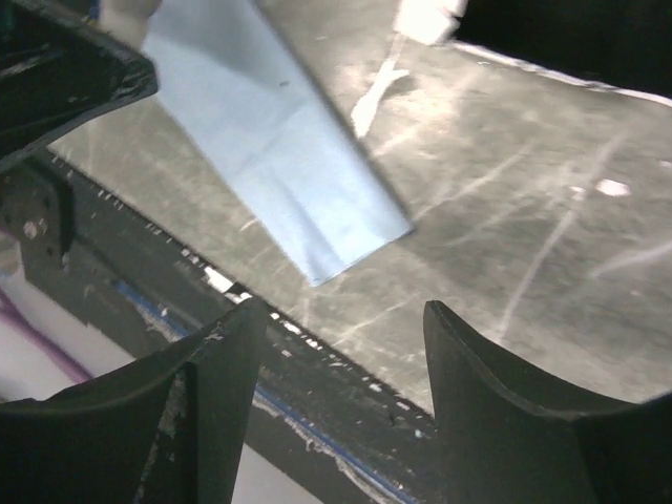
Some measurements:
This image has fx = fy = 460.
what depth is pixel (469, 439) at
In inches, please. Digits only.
3.3

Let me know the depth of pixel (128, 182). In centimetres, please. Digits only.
25.4

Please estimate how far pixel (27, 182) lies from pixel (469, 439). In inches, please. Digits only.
11.9

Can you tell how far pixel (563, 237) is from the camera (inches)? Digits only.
6.0

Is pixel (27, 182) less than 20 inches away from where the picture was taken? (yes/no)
yes

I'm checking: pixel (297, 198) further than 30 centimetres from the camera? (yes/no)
no

